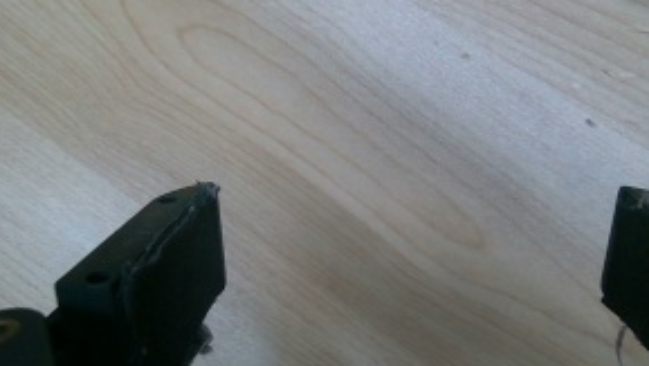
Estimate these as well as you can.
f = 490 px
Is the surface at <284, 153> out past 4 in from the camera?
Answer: Yes.
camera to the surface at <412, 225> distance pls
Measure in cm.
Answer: 13.2 cm or so.
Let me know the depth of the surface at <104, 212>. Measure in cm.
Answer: Estimated at 14.0 cm.
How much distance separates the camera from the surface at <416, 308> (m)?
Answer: It's about 0.129 m away.
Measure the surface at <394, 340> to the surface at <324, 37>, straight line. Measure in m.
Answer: Just about 0.087 m.
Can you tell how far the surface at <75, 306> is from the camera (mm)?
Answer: About 67 mm from the camera.
